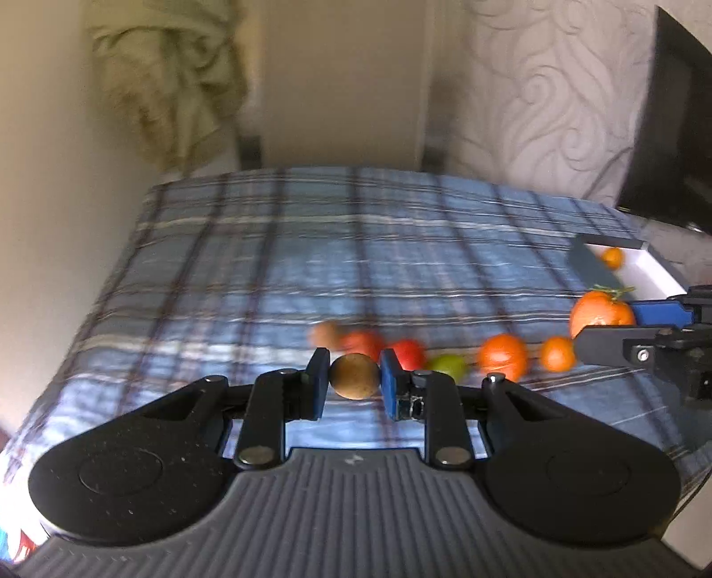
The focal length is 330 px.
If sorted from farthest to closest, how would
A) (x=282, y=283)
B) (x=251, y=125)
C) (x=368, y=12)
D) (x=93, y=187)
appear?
1. (x=251, y=125)
2. (x=368, y=12)
3. (x=93, y=187)
4. (x=282, y=283)

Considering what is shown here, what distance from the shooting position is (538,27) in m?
0.432

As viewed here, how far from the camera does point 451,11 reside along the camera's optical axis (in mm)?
432

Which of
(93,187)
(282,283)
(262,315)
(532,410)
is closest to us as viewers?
(532,410)

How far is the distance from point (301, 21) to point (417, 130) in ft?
0.926

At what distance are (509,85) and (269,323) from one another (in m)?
0.612

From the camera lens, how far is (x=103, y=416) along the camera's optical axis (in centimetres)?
17.8

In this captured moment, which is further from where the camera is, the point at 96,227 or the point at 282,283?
the point at 96,227

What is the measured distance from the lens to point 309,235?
1.264ft

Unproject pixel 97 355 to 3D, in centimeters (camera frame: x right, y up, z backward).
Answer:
(-23.0, -6.7, -22.6)

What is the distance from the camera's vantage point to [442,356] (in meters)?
0.228

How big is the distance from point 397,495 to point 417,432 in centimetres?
16.0

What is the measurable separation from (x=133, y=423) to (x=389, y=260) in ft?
1.014

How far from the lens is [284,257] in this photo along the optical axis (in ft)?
1.150

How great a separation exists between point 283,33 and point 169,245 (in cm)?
38.7

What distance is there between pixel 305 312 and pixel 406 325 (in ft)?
0.287

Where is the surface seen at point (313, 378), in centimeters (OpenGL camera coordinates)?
(-1.4, -3.2, -10.5)

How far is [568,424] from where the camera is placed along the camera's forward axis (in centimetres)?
6.1

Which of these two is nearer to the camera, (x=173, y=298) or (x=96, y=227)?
(x=173, y=298)

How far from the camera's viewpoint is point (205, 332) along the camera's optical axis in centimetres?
26.1

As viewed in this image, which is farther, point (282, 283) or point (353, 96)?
point (353, 96)

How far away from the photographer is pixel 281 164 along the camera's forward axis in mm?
581

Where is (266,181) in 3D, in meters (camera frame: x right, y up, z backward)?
(-0.126, 0.139, -0.446)
